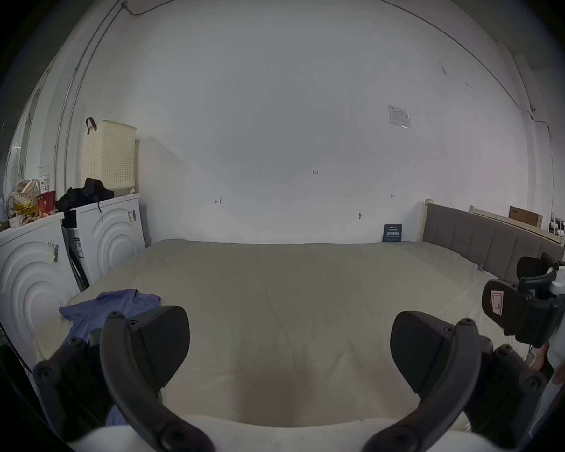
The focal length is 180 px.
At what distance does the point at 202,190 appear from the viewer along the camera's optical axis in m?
1.138

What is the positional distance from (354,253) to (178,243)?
3.666ft

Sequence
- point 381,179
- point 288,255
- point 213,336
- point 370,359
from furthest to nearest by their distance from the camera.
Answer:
point 381,179, point 288,255, point 213,336, point 370,359

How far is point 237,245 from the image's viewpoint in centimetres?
111.5

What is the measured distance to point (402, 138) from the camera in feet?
3.488

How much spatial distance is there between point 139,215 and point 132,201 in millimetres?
124

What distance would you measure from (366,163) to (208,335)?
4.217 feet

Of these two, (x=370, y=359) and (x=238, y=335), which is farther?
(x=238, y=335)

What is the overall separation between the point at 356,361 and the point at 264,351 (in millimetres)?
223

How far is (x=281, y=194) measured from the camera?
3.793ft

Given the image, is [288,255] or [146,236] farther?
[146,236]

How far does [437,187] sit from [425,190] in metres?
0.158

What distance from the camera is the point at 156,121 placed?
99.8 cm

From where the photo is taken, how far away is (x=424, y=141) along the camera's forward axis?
1.060 meters

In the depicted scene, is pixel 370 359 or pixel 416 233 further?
pixel 416 233

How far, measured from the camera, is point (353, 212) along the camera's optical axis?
119.4cm

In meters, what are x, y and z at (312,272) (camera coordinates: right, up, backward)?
(0.132, -0.206, -0.774)

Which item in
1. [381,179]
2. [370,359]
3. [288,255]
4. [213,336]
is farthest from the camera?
[381,179]

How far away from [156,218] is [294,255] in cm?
107.0

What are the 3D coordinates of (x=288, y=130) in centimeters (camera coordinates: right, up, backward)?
(3.1, 61.4, -105.8)

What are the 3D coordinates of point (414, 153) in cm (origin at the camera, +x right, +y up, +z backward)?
(102.8, 56.9, -108.9)

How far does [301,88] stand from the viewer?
98.1 cm

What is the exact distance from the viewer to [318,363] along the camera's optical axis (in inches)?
13.05
